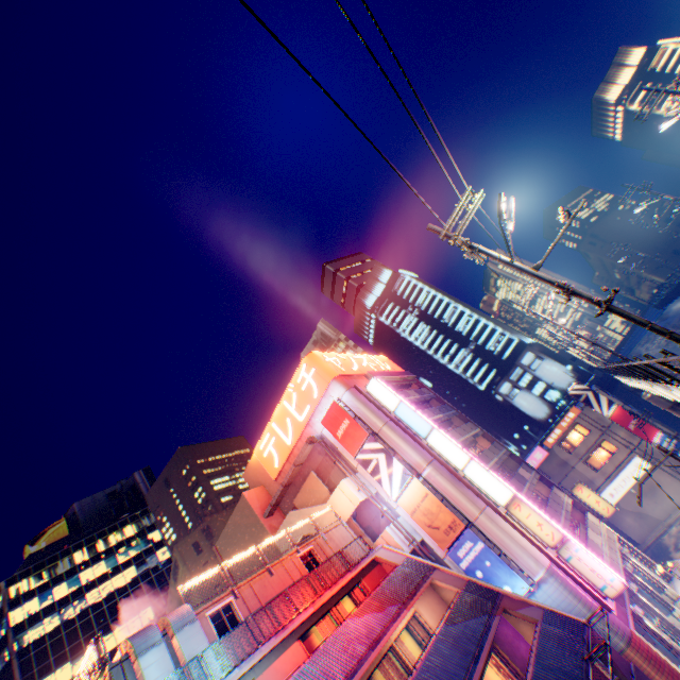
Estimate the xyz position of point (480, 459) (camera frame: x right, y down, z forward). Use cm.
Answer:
(1242, 1054, 2998)

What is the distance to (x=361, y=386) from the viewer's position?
32.1 m

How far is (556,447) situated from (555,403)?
28204 millimetres

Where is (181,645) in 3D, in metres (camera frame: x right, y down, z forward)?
(-6.38, 12.26, 13.65)

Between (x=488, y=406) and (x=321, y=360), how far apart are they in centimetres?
5361

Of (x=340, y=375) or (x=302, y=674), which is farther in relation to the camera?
(x=340, y=375)

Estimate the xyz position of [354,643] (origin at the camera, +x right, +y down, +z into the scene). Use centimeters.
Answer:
(63, 1332, 1493)

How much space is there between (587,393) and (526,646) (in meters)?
33.2

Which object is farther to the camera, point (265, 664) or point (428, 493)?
point (428, 493)

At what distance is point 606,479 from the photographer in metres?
38.9

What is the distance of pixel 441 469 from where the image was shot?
25281 millimetres

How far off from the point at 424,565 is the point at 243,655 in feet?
37.5

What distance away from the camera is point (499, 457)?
3278 cm

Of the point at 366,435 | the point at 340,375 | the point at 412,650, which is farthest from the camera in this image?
the point at 340,375

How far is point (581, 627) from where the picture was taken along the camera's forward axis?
16203 millimetres

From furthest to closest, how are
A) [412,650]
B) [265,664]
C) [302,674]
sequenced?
[412,650]
[265,664]
[302,674]

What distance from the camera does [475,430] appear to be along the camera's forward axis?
3631 cm

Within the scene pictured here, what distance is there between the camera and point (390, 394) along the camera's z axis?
29.5 metres

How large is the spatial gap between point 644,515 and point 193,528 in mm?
61059

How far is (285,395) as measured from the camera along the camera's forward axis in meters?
34.2

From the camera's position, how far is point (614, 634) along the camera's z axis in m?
18.8

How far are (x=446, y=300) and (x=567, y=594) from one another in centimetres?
6525

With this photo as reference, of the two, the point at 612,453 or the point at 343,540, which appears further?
the point at 612,453
